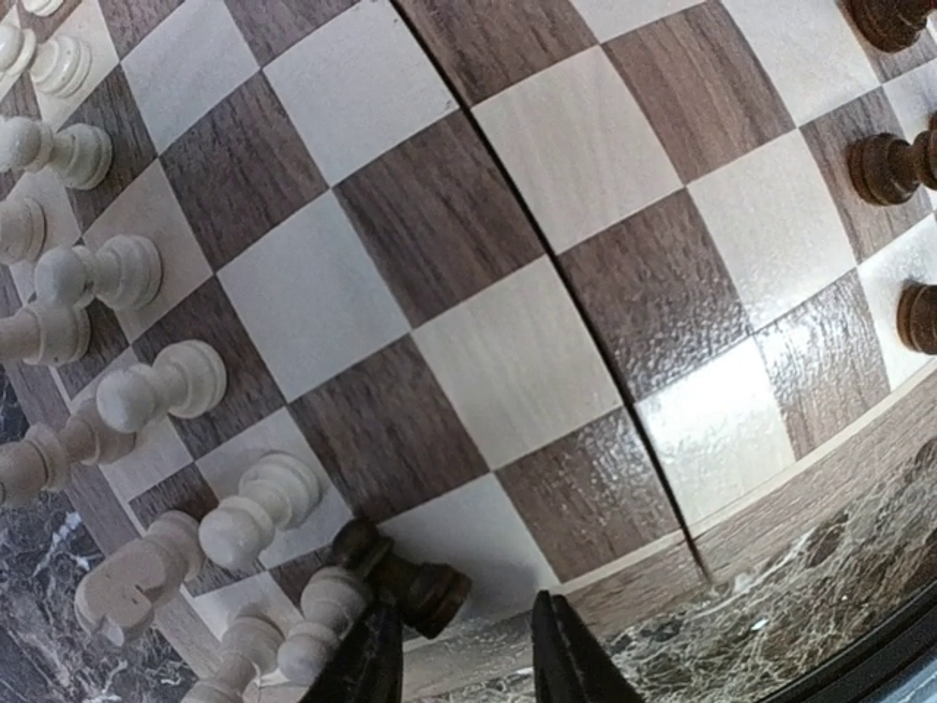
<question>how much to nudge the hand left or right for the dark pawn @ column 431, row 592</question>
<answer>left by 7 millimeters</answer>
<question>The dark pawn @ column 431, row 592 is how far from the camera?
[a] 93 millimeters
[b] 43 millimeters</question>
<answer>[a]</answer>
